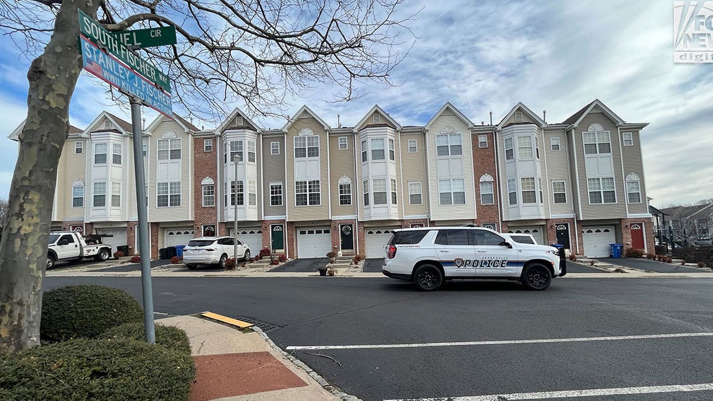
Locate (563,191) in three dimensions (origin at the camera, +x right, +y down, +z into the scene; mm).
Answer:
(13753, -609, 23680)

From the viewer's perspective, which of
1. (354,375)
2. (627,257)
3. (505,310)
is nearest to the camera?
(354,375)

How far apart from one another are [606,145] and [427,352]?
24.6 meters

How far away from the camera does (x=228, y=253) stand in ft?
67.4

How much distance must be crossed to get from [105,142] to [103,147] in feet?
1.28

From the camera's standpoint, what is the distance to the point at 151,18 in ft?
18.8

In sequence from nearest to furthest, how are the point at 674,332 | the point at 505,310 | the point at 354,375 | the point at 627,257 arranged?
the point at 354,375, the point at 674,332, the point at 505,310, the point at 627,257

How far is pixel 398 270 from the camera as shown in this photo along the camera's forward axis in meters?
11.0

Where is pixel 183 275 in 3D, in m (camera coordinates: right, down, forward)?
(-8.18, 3.56, 17.32)

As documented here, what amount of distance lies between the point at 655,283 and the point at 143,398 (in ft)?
52.5

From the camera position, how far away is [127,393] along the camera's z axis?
8.47 ft

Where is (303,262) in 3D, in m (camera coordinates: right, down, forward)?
(-3.26, 3.85, 22.64)

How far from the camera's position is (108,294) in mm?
5301

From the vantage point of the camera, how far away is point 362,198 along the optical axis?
2414 centimetres

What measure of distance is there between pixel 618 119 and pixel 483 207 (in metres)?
10.6

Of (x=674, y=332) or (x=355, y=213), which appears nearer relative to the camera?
(x=674, y=332)

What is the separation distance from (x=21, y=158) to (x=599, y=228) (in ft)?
91.8

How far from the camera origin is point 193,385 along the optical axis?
4077mm

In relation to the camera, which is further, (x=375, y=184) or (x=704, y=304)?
(x=375, y=184)

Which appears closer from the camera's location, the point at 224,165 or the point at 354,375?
the point at 354,375

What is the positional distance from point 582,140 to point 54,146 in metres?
27.2

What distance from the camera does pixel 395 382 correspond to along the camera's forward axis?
14.2 feet

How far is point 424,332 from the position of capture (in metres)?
6.38
